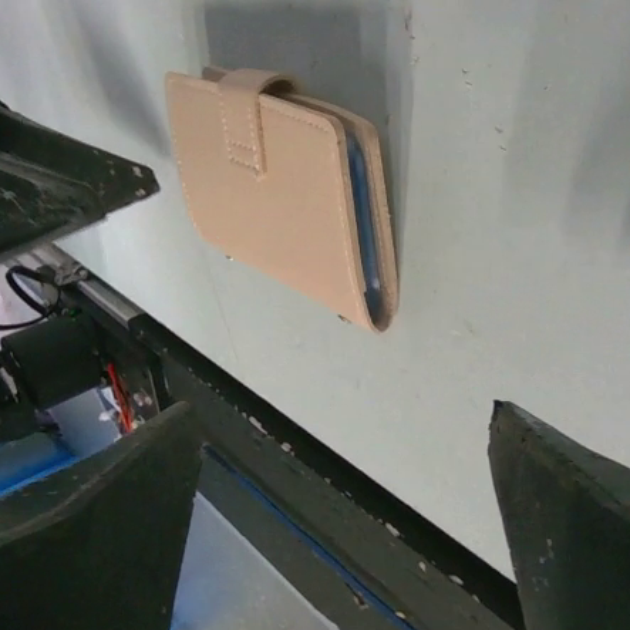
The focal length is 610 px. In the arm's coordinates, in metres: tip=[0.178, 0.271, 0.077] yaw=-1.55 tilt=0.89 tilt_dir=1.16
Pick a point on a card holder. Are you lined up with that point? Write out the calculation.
Card holder: pixel (280, 159)
Where the gripper would land if lowered vertically: (504, 324)
Offset right in the picture ≈ -0.075 m
Offset up in the picture ≈ 0.040 m
Picture right, in the arm's axes = (cos(yaw), sin(yaw)) = (cos(-1.55), sin(-1.55)) = (0.021, -1.000)
Picture up, in the arm's axes = (-sin(yaw), cos(yaw)) = (1.000, 0.021)
Move = offset right × picture right + offset up × picture up = -0.075 × (0.021, -1.000) + 0.040 × (1.000, 0.021) = (0.038, 0.076) m
Goal = tip + move = (0.178, 0.271) + (0.038, 0.076) = (0.216, 0.347) m
Length of the move = √(0.038² + 0.076²) = 0.085 m
Lined up (within 0.02 m)? 0.085 ≥ 0.02, so no
